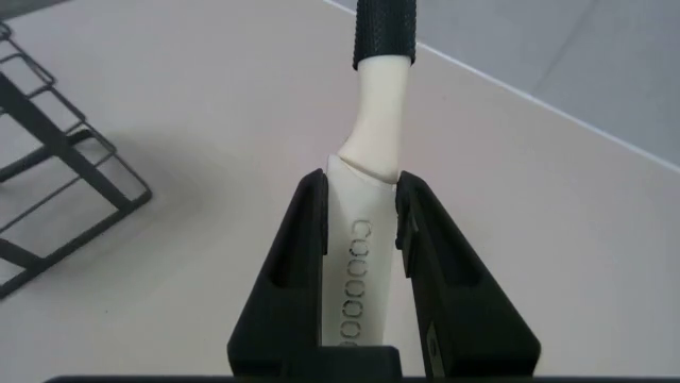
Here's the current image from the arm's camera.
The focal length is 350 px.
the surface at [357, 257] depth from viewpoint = 12 centimeters
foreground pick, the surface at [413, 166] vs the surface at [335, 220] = The surface at [335, 220]
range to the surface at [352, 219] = 12 centimeters
